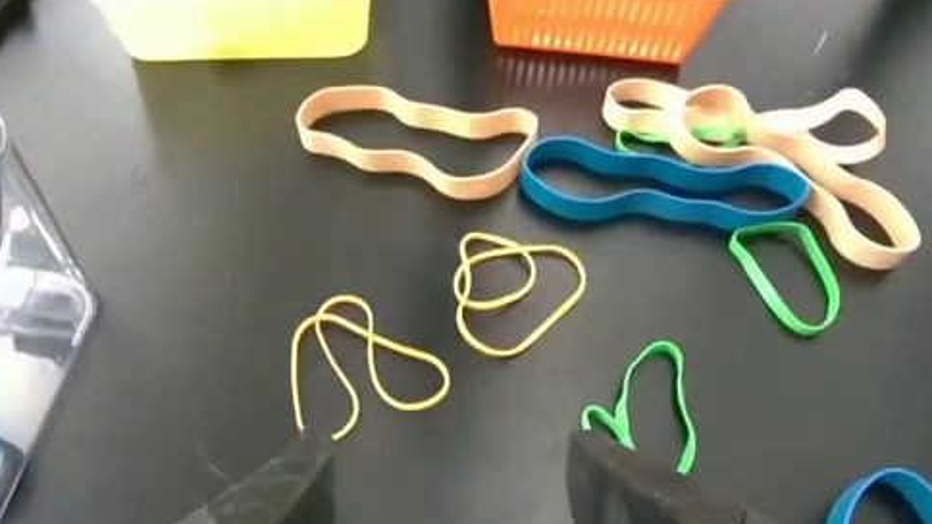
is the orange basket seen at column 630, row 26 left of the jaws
No.
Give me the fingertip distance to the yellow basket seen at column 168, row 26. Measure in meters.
0.414 meters in a straight line.
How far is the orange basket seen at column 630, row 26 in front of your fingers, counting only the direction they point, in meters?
Estimated 0.342 meters.
